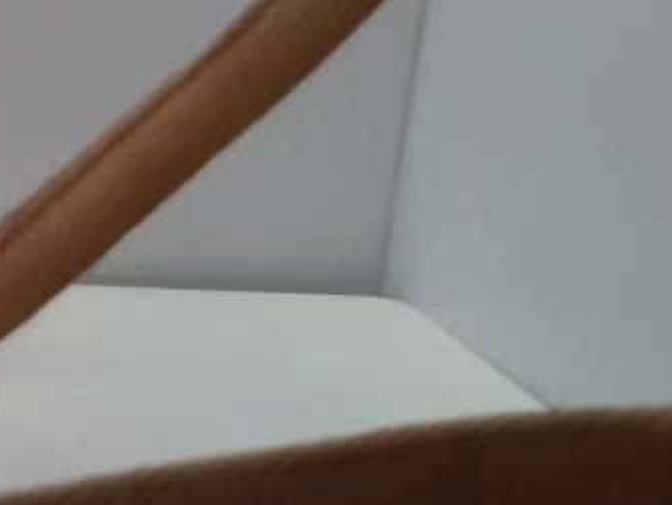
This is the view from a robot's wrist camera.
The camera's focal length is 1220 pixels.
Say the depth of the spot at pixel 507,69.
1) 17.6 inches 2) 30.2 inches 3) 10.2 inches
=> 2
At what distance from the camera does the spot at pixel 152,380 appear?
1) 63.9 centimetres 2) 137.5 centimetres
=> 1
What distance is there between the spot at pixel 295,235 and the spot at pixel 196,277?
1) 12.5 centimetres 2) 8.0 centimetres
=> 2
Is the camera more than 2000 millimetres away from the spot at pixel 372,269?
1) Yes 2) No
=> 2
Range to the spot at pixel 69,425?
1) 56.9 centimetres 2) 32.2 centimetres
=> 1
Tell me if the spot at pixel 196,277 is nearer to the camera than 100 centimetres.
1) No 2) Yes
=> 2
